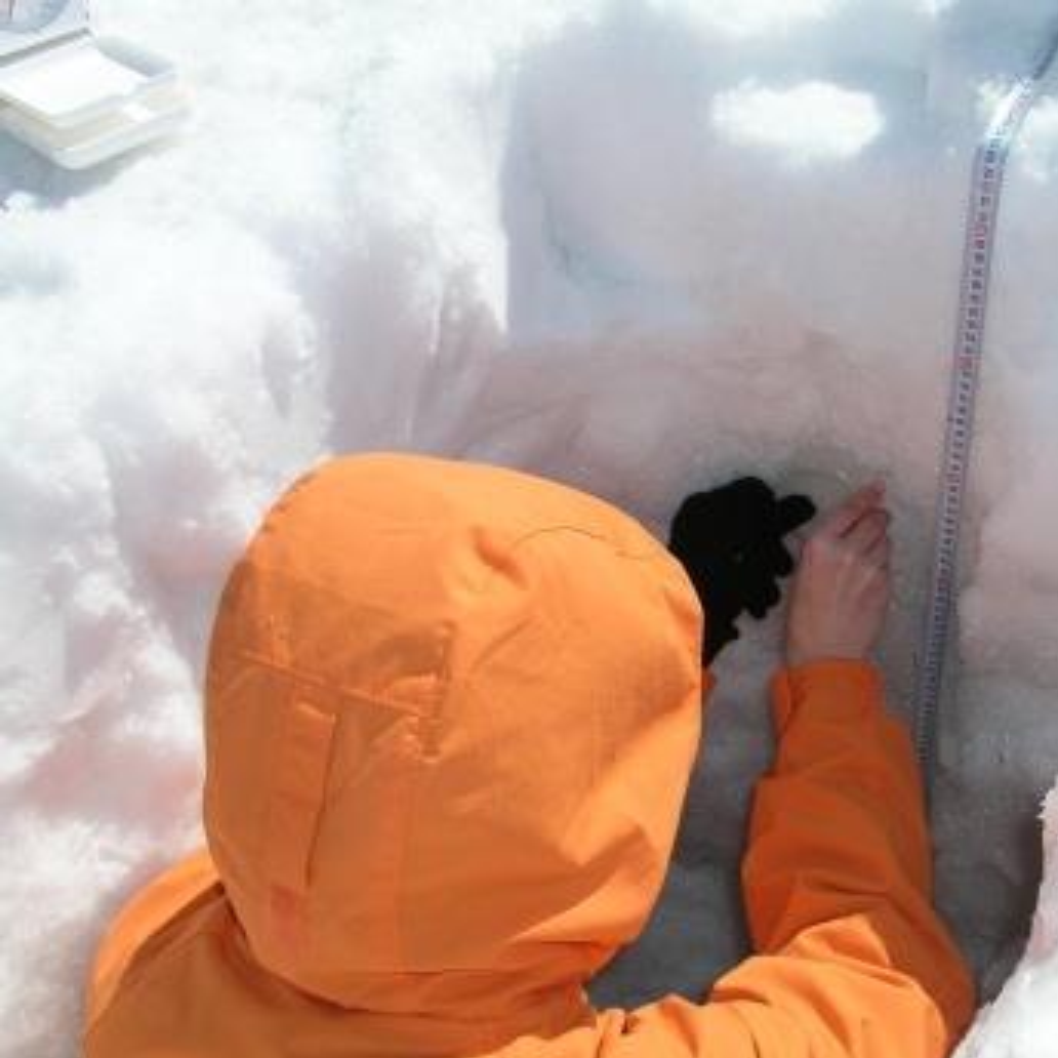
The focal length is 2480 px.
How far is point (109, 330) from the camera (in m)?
1.677
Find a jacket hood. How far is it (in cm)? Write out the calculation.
Pixel: (444, 733)
Endpoints: (407, 1010), (481, 469)
Span in pixels = √((481 − 407)² + (1010 − 469)²) = 546 px
True span ≈ 32.0 cm
Depth = focal length × true span / span in pixels = 2480 × 32.0 / 546 = 145.3 cm
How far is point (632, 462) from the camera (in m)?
1.961
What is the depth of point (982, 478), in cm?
188.5
